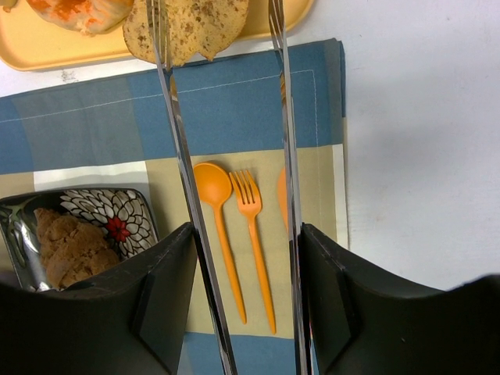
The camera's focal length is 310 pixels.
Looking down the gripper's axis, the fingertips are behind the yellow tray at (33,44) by 8 in.
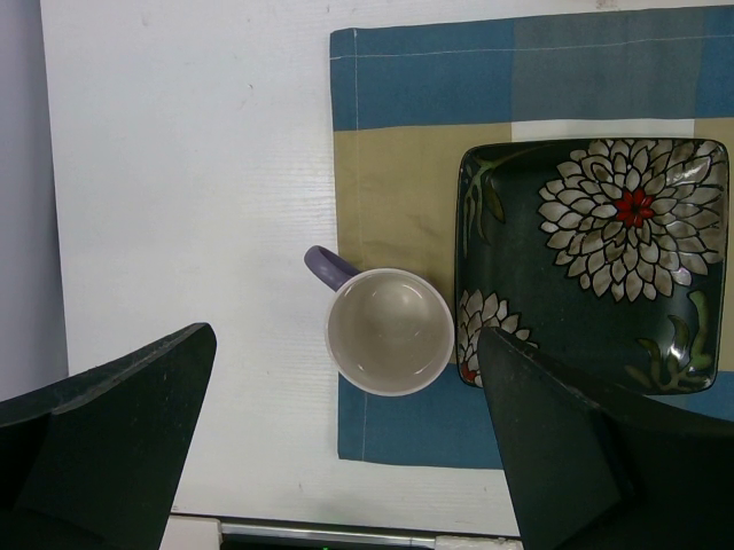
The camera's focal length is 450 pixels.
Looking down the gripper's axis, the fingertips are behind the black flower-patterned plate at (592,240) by 7 in.
